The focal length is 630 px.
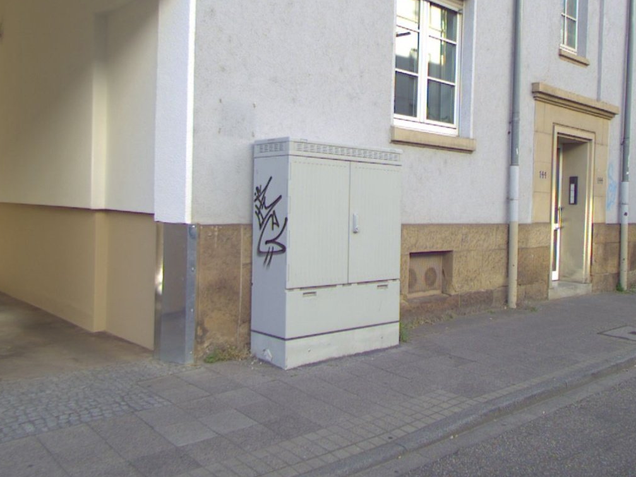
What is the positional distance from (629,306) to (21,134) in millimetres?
8336

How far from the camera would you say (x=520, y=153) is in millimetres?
8299

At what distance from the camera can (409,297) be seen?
7158mm

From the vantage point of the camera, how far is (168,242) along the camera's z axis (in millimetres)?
5221

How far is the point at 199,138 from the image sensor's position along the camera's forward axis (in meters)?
5.14

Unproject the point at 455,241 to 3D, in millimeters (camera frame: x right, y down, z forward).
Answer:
(1650, 27, 7462)

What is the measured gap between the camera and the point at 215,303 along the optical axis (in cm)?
532

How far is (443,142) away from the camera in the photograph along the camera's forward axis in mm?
7194

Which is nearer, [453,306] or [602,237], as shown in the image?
[453,306]

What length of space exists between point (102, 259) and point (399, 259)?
10.2 ft

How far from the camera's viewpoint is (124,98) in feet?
19.6

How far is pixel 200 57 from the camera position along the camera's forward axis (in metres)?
5.10

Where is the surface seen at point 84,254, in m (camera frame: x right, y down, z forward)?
(-2.41, 0.15, 6.61)

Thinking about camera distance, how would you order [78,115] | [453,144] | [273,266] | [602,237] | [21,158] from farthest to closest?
[602,237]
[21,158]
[453,144]
[78,115]
[273,266]

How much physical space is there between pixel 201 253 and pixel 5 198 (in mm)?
4561

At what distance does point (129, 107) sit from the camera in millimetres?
5860

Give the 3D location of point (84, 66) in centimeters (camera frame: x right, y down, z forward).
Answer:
(-234, -167, 634)

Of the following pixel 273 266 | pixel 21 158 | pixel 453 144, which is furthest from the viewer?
pixel 21 158

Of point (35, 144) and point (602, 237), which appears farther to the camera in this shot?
point (602, 237)

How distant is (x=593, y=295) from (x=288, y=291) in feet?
20.0

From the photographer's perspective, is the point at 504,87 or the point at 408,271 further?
the point at 504,87

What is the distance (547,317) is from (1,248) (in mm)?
7309

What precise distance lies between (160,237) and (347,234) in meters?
1.60
